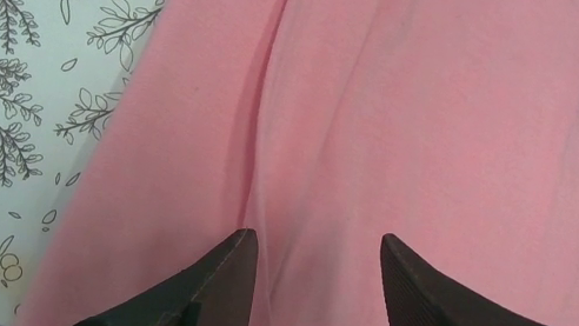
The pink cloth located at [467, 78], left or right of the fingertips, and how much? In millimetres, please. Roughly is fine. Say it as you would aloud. right: seventy-one millimetres
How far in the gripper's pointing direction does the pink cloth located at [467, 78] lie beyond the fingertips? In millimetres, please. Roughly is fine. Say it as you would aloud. ninety-five millimetres
